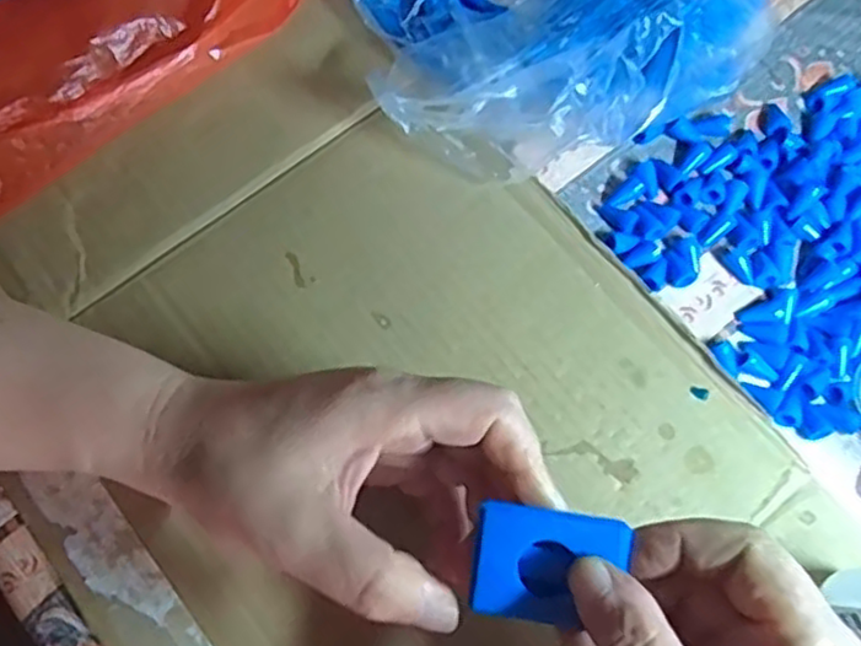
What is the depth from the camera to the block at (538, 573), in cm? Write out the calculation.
Opposite edges: (473, 544), (629, 570)
Physical span parallel to the image plane: about 4.8 cm
Apparent span = sqrt((629 - 473)^2 + (570 - 544)^2) = 158 px
Focal length: about 790 px
Distance from the camera = focal length * physical span / apparent span = 790 * 4.8 / 158 = 24.0 cm
